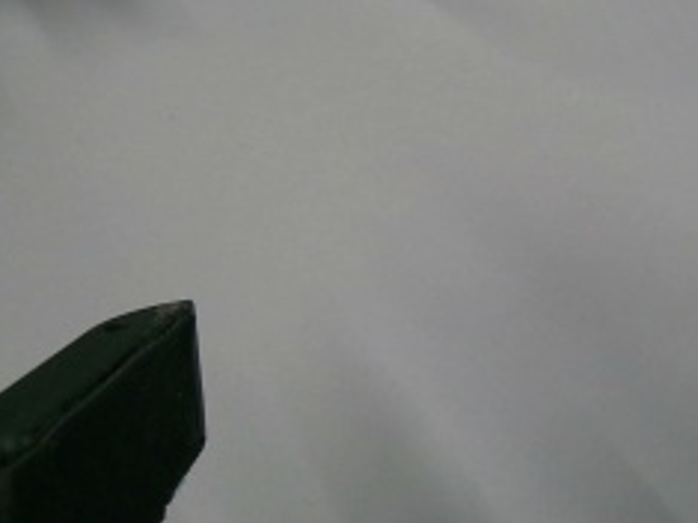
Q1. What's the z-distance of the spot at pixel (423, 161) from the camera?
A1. Around 7.7 inches.

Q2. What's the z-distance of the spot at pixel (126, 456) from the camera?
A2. Around 2.9 inches.

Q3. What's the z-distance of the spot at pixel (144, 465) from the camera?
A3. Around 3.1 inches.

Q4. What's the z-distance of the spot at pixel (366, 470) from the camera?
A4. Around 5.4 inches.

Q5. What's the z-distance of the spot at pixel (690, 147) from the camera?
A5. Around 6.8 inches.

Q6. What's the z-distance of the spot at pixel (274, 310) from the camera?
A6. Around 6.8 inches.

